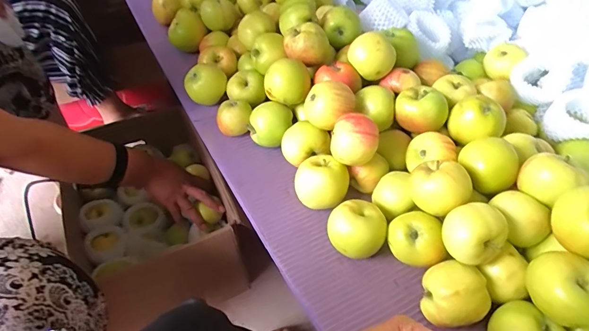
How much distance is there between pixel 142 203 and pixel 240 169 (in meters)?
0.392

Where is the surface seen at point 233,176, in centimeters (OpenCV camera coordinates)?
(-8.6, 1.6, 53.5)

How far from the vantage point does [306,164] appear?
0.480 metres

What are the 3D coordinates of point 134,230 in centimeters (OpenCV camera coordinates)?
(-33.0, 13.5, 78.3)

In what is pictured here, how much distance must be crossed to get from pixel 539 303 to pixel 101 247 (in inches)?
28.90

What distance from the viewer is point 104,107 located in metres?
1.126

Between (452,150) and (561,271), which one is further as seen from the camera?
(452,150)

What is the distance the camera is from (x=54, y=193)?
0.987m

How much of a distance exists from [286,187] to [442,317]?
24.3 centimetres

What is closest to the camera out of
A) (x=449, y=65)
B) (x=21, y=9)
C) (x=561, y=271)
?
(x=561, y=271)

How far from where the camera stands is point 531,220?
0.383 metres

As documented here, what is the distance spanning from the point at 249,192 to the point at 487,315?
31.1cm

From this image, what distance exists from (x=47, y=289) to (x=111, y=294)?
23.8 cm

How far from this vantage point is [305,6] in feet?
1.859

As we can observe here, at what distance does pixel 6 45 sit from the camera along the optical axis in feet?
2.329

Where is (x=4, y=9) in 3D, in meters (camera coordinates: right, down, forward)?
(-0.533, -0.287, 0.695)

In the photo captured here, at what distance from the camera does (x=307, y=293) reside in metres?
0.413

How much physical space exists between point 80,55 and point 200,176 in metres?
0.483

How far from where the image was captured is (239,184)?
52.6 cm

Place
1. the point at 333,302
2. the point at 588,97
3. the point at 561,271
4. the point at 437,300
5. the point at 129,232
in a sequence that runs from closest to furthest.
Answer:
the point at 561,271 → the point at 437,300 → the point at 333,302 → the point at 588,97 → the point at 129,232

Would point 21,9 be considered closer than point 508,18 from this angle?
No

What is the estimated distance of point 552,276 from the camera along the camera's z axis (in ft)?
1.102
